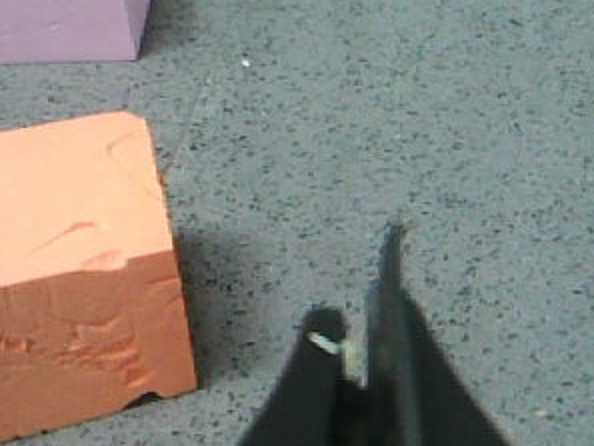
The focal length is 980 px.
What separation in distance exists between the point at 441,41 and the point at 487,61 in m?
0.023

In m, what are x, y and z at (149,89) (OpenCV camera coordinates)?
(-0.059, -0.053, 0.391)

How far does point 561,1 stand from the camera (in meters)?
0.427

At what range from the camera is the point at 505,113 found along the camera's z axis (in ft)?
1.223

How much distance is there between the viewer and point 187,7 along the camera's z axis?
0.433 metres

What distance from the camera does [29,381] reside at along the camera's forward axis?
0.267 meters

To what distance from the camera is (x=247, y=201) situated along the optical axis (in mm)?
344

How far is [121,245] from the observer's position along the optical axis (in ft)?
0.820

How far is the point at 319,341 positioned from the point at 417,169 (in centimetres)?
25.3

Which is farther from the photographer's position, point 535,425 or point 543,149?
point 543,149

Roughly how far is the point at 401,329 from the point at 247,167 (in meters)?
0.255

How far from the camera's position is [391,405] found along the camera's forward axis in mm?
92

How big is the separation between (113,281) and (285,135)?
133 millimetres

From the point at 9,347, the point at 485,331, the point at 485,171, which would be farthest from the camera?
the point at 485,171

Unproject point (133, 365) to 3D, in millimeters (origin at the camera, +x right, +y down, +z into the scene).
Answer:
(-44, 38, 274)

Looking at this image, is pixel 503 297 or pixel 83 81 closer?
pixel 503 297

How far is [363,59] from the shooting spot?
0.400 m

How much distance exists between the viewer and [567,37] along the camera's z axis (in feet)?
1.334

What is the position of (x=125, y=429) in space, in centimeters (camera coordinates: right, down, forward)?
(-4.7, 5.6, 28.3)

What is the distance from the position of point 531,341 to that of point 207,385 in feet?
0.315

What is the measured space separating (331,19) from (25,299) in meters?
0.220

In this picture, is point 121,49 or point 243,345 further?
point 121,49

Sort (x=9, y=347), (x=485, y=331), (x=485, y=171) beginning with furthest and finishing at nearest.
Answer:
(x=485, y=171) > (x=485, y=331) > (x=9, y=347)
